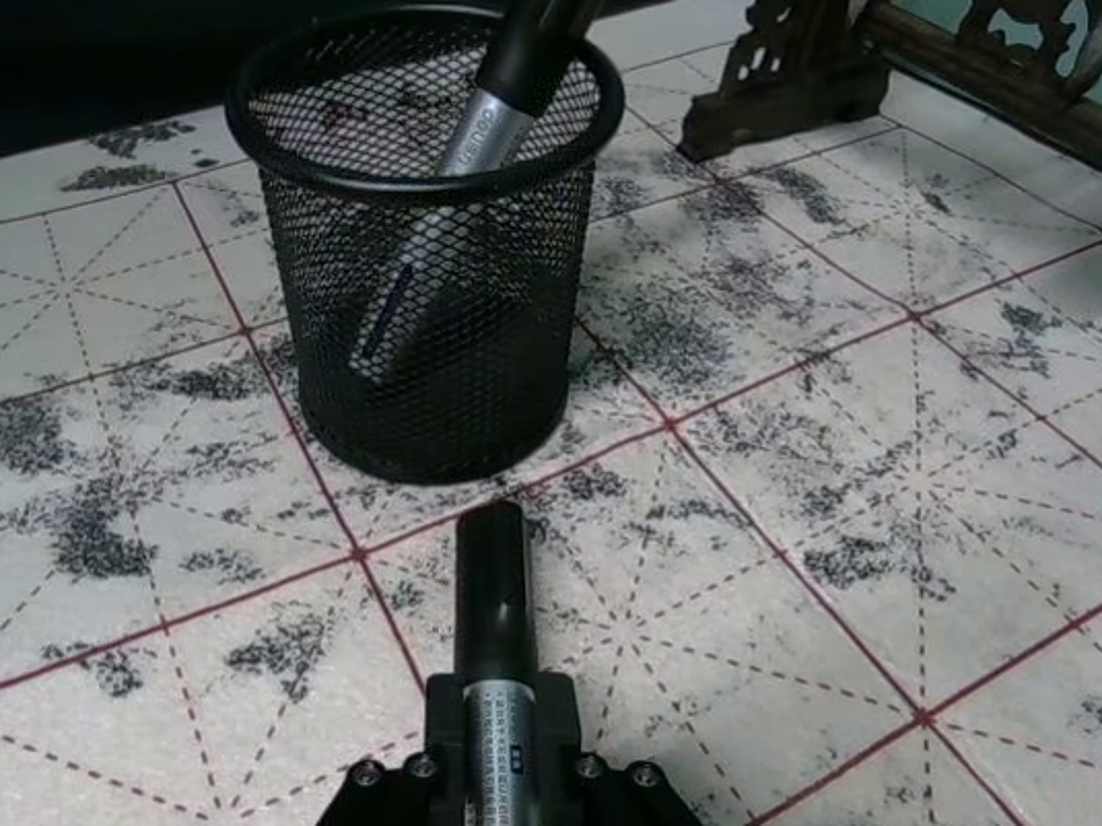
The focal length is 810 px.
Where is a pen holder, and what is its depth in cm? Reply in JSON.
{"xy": [431, 285], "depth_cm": 17.6}
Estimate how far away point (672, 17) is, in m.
0.423
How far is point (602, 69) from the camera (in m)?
0.185
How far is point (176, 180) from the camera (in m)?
0.326
